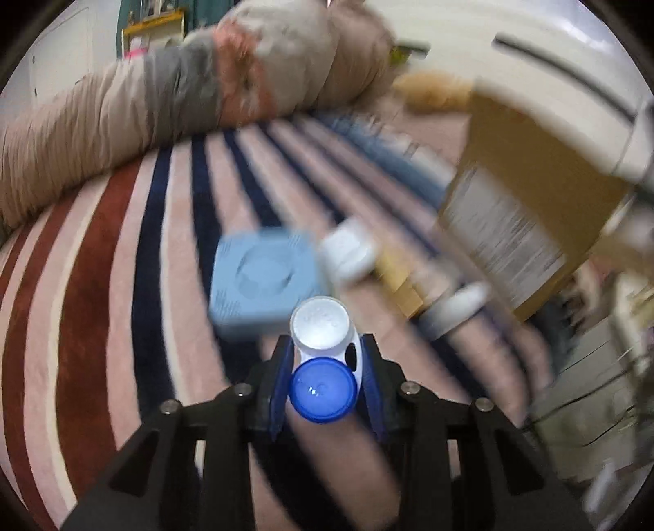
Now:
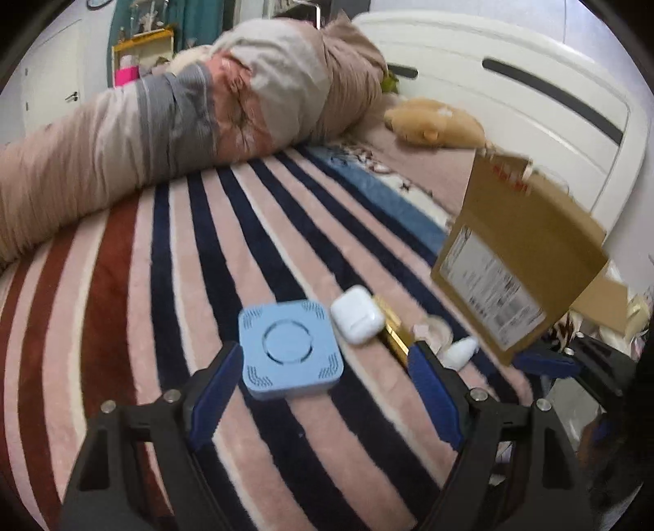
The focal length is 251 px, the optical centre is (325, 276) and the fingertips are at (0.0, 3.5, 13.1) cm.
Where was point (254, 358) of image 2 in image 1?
[225, 283]
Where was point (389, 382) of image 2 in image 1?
[384, 327]
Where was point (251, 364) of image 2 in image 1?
[221, 290]
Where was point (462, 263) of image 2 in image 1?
[468, 204]
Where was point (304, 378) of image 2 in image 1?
[278, 309]
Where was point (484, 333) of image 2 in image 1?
[496, 282]
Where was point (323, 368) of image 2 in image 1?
[300, 298]
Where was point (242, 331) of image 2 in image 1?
[218, 257]
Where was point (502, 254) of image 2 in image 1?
[511, 187]
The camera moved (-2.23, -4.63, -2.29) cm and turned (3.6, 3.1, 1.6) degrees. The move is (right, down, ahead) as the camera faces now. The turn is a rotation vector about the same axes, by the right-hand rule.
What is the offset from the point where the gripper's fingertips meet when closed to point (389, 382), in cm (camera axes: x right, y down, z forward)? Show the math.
Match in image 1: (384, 327)
Lens distortion: too large to triangulate
Depth by eye ~ 20.7 cm
Right of the camera ~ 5.8 cm
Down from the camera ~ 9.5 cm
Offset = (right, down, depth) - fingertips = (5.8, 9.5, 20.7) - (0.0, 3.5, 13.1) = (5.8, 6.0, 7.6) cm
Is that point where the fingertips would close? no
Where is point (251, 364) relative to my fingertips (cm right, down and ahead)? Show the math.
Match in image 1: (221, 290)
Lens distortion: too large to triangulate
Depth by eye ~ 17.9 cm
Right of the camera ~ -5.8 cm
Down from the camera ~ 6.8 cm
Offset = (right, down, depth) - fingertips = (-5.8, 6.8, 17.9) - (0.0, 3.5, 13.1) = (-5.8, 3.3, 4.8) cm
Is that point where the fingertips would close? no
